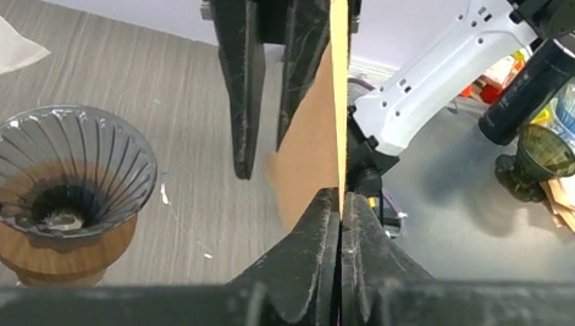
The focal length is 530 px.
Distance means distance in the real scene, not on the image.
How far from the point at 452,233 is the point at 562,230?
22.0 cm

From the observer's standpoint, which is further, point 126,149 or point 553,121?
point 553,121

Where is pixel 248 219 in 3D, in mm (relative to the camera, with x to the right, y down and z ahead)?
(-44, 65, 633)

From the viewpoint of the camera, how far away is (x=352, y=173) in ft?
1.880

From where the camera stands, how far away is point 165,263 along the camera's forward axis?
56.6 centimetres

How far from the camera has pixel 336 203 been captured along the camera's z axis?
0.128m

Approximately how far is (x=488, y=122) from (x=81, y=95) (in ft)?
2.070

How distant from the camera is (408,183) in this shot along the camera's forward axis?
29.66 inches

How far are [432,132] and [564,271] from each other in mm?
289

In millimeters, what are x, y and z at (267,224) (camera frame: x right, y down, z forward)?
(-21, 72, 637)

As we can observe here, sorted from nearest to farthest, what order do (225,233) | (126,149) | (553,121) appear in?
(126,149) → (225,233) → (553,121)

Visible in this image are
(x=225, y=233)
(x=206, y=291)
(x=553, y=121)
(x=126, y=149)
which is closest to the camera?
(x=206, y=291)

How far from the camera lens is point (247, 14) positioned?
211 mm

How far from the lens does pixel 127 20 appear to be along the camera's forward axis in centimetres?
78.5

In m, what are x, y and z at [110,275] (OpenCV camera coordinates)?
(-0.170, 0.108, 0.540)

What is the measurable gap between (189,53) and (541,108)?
0.561 metres

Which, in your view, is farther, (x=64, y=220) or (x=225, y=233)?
(x=225, y=233)

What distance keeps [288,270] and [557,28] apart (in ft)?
1.522

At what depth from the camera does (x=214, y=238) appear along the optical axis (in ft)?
1.974

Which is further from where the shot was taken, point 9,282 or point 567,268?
point 567,268

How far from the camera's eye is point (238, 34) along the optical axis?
21.4 cm

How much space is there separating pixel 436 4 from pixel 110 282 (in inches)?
23.79

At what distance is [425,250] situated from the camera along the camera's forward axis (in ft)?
2.246
